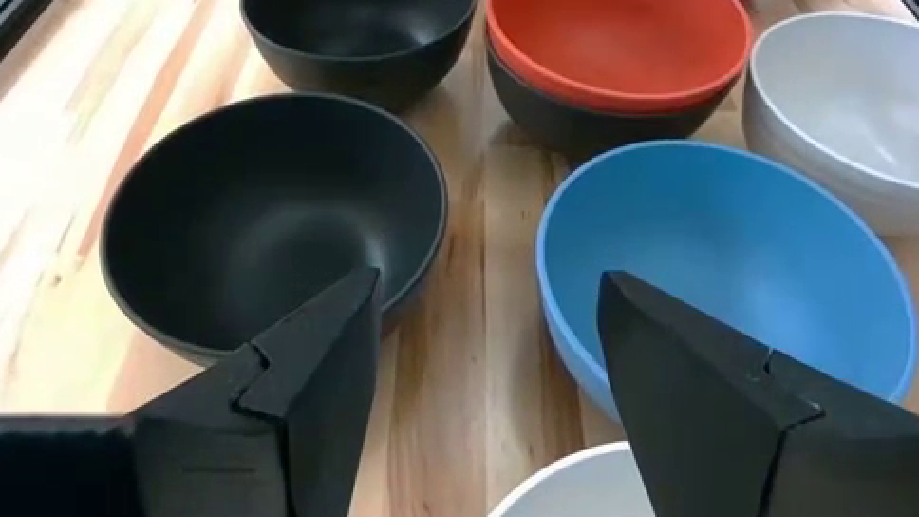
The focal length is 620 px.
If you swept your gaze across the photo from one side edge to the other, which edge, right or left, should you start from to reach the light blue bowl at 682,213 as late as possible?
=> left
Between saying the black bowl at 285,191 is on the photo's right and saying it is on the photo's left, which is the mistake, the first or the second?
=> the first
